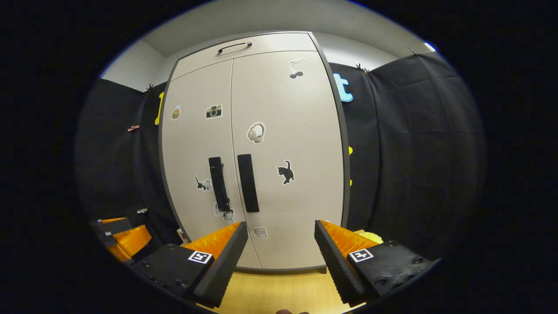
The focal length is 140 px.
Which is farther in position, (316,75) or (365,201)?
(365,201)

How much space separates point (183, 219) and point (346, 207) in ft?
1.688

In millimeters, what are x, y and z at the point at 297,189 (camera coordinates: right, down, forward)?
(41, 78, 316)

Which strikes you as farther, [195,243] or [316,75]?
[316,75]

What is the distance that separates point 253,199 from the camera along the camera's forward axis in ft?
0.970

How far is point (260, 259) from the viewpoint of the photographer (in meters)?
0.359

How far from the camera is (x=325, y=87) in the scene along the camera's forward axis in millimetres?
285

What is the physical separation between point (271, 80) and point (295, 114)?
12.1 cm

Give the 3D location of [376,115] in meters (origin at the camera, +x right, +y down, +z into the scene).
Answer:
(0.674, -0.354, 0.759)

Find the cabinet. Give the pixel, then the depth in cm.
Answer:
(301,131), 30.1 cm

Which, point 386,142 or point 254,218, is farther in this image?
point 386,142

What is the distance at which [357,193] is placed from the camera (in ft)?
2.552

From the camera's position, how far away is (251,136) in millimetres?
307

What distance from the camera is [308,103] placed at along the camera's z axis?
293 mm

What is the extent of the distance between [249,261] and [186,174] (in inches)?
14.97

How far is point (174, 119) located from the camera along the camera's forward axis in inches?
12.13

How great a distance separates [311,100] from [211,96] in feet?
0.839

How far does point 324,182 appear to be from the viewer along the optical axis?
12.25 inches
